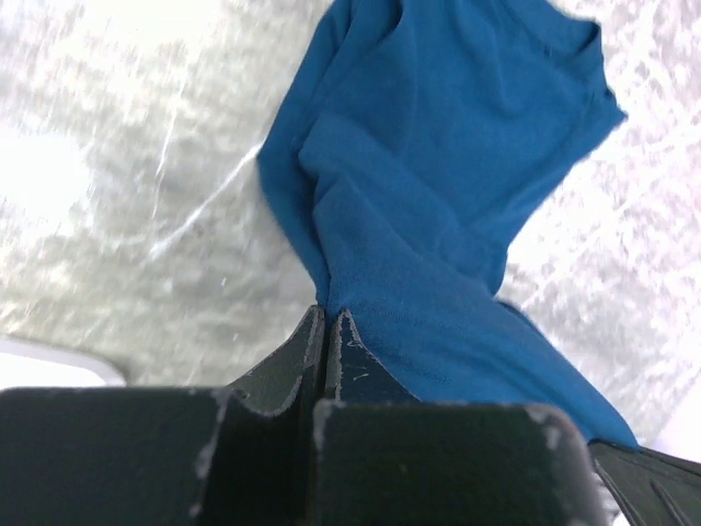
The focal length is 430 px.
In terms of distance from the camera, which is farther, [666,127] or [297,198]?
[666,127]

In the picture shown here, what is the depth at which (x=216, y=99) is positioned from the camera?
0.24m

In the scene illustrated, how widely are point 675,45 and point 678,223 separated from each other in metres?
0.20

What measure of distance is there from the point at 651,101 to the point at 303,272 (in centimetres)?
35.9

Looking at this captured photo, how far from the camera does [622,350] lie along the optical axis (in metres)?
0.54

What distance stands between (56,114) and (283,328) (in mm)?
190

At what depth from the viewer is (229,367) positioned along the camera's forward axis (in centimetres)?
31.3

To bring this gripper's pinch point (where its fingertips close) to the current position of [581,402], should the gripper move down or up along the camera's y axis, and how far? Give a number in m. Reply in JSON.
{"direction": "down", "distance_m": 0.063}

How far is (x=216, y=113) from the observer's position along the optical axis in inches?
9.76

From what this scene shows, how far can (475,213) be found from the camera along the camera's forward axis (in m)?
0.34

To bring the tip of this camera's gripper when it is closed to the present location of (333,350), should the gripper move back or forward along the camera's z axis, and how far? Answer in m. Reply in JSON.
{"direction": "back", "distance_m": 0.045}

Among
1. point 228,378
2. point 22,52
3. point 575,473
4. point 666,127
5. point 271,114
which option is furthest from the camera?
point 666,127

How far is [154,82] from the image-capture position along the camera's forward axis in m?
0.23

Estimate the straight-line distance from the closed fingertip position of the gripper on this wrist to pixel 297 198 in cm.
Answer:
13.6

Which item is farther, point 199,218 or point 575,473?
point 199,218

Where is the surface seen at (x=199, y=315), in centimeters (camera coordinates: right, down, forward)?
(-10.1, 3.3, 28.9)

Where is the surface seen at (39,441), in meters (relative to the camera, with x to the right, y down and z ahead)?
(-0.023, 0.013, 0.031)

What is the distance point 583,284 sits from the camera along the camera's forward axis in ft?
1.48

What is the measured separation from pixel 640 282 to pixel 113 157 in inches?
21.37

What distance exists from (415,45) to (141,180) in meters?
0.19

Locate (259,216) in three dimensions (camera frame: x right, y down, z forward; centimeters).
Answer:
(-5.9, -3.2, 28.1)

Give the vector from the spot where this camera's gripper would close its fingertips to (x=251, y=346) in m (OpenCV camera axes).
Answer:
(-0.066, 0.042, 0.165)

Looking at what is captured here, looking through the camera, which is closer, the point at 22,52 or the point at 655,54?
the point at 22,52

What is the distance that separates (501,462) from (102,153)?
0.26m

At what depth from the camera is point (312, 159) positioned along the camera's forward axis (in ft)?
0.86

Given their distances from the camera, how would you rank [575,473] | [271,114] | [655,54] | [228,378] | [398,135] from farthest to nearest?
[655,54] → [228,378] → [398,135] → [271,114] → [575,473]

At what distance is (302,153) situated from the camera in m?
0.26
